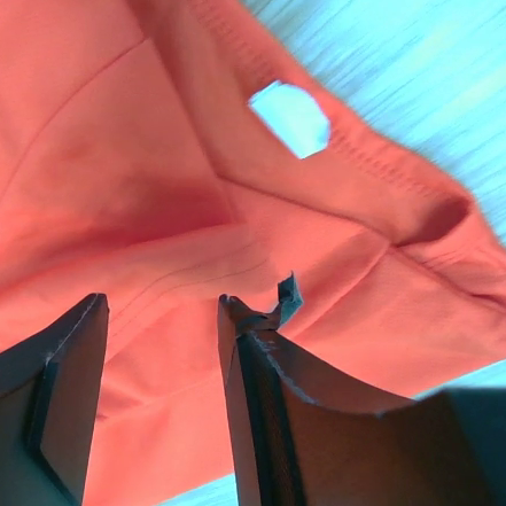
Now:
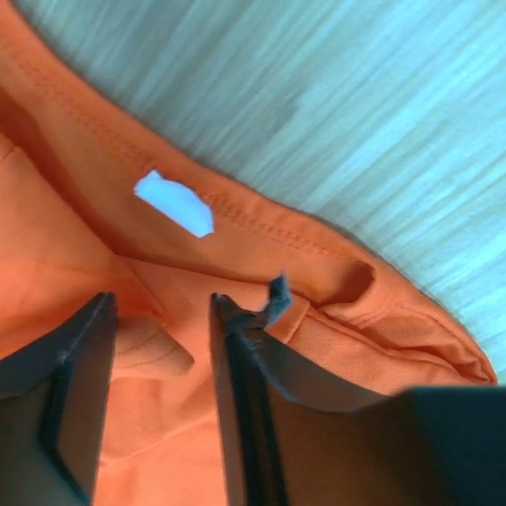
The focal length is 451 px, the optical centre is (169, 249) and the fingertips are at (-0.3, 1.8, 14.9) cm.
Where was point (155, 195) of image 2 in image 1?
[269, 109]
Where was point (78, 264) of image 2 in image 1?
[171, 176]
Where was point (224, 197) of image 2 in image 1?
[332, 121]
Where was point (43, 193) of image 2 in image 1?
[161, 90]
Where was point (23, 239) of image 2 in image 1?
[127, 138]
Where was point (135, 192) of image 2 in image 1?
[250, 103]
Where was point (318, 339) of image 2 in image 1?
[397, 274]
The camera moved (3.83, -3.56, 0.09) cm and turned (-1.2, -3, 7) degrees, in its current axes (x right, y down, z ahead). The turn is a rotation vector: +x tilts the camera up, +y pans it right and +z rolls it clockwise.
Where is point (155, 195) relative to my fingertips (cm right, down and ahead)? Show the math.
Match in image 1: (269, 109)
Lens distortion: small
Corrected for the turn = (269, 109) rotated by (1.2, 3, -7) degrees = (276, 84)
Disparity in x = 276 - 155 = 121 px
Pixels from centre = 276 - 169 = 107 px
Depth = (focal length × move right - pixels from centre × move ahead) / disparity = (451 × 3.83 - 107 × 0.09) / 121 = (1727.33 - 9.63) / 121 = 1717.7 / 121 = 14.2 cm
Right of the camera = (x - centre x) × depth / focal length = (155 - 169) × 14.2 / 451 = -0.4 cm
Down from the camera = (y - centre y) × depth / focal length = (195 - 249) × 14.2 / 451 = -1.7 cm
From the fingertips = (right, down, depth) - fingertips = (-0.4, -1.7, 14.2) - (-0.3, 1.8, 14.9) = (-0.1, -3.5, -0.7) cm
Between the fingers? no
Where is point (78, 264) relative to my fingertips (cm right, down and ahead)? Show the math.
Match in image 1: (171, 176)
Lens distortion: small
Corrected for the turn = (171, 176) rotated by (1.2, 3, -7) degrees = (185, 165)
Disparity in x = 185 - 78 = 107 px
Pixels from centre = 185 - 169 = 16 px
Depth = (focal length × move right - pixels from centre × move ahead) / disparity = (451 × 3.83 - 16 × 0.09) / 107 = (1727.33 - 1.44) / 107 = 1725.89 / 107 = 16.1 cm
Right of the camera = (x - centre x) × depth / focal length = (78 - 169) × 16.1 / 451 = -3.2 cm
Down from the camera = (y - centre y) × depth / focal length = (264 - 249) × 16.1 / 451 = 0.5 cm
From the fingertips = (right, down, depth) - fingertips = (-3.2, 0.5, 16.1) - (-0.3, 1.8, 14.9) = (-2.9, -1.3, 1.2) cm
Between the fingers? no
